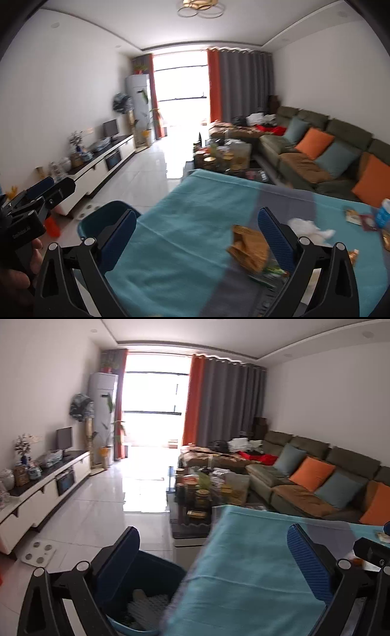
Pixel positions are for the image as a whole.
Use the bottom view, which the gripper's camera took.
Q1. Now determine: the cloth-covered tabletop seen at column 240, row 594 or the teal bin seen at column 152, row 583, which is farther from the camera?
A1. The teal bin is further.

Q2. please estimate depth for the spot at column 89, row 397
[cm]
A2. That's 262.7 cm.

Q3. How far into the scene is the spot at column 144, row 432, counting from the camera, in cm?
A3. 406.1 cm from the camera.

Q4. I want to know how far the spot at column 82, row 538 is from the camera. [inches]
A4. 50.5 in or so.

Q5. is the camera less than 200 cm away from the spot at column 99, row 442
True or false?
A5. False.

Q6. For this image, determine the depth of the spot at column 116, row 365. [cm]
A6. Somewhere near 283.8 cm.

